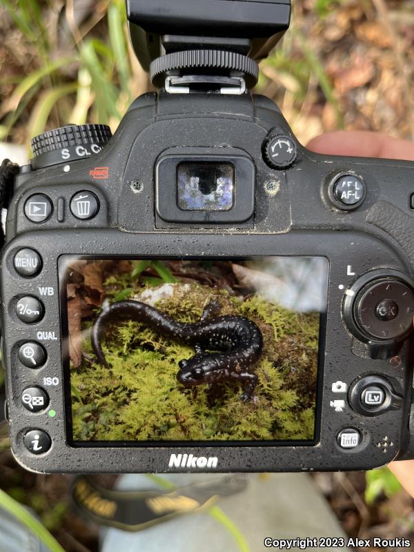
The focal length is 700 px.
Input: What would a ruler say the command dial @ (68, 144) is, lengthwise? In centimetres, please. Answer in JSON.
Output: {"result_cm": 2.1}
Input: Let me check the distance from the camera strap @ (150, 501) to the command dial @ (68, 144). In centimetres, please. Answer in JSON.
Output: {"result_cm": 11.7}
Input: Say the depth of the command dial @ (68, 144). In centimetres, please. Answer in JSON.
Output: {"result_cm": 17.9}
